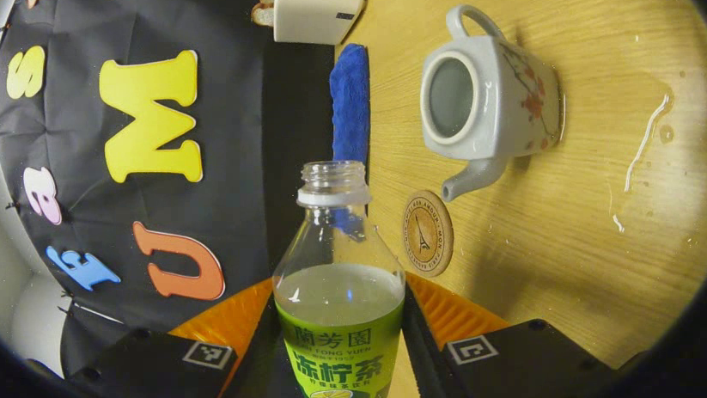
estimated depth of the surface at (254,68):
0.486 m
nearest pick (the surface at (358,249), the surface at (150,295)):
The surface at (358,249)
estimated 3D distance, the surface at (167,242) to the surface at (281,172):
0.398 m
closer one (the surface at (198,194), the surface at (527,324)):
The surface at (527,324)
